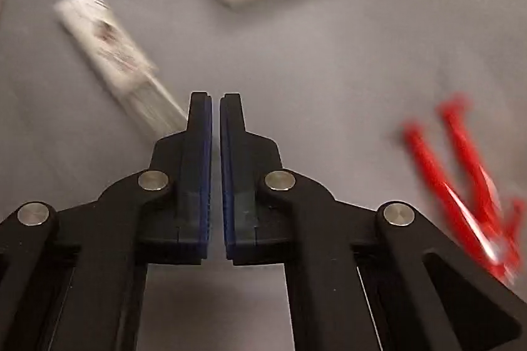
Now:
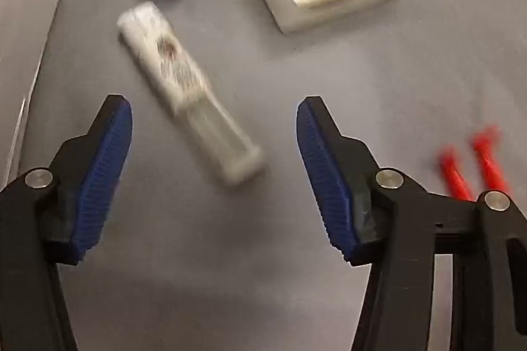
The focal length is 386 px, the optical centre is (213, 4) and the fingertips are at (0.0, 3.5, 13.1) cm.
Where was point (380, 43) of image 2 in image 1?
[335, 13]
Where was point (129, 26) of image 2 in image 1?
[67, 12]
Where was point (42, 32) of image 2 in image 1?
out of view
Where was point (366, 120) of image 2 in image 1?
[321, 93]
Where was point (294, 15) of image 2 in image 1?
out of view
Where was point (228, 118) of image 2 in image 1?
[172, 100]
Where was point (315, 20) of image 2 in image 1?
out of view
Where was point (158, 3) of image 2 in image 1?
out of view
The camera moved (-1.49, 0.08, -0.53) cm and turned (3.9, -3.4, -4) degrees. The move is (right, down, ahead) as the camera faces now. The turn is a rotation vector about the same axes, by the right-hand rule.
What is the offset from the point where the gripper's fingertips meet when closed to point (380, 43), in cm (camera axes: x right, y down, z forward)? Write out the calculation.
Match in image 1: (335, 13)
Lens distortion: too large to triangulate
Depth: about 17.3 cm
Right of the camera: about 8.0 cm
Down from the camera: about 1.9 cm
Offset = (right, down, depth) - fingertips = (8.0, 1.9, 17.3) - (0.0, 3.5, 13.1) = (8.0, -1.6, 4.2) cm
Between the fingers? no
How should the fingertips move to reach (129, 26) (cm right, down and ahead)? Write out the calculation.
Match in image 1: (67, 12)
Lens distortion: too large to triangulate
Depth: about 15.9 cm
Right of the camera = (x - centre x) * depth / focal length = (129 - 213) * 15.9 / 386 = -3.5 cm
Down from the camera = (y - centre y) * depth / focal length = (26 - 4) * 15.9 / 386 = 0.9 cm
Offset = (right, down, depth) - fingertips = (-3.5, 0.9, 15.9) - (0.0, 3.5, 13.1) = (-3.5, -2.6, 2.8) cm
Between the fingers? no
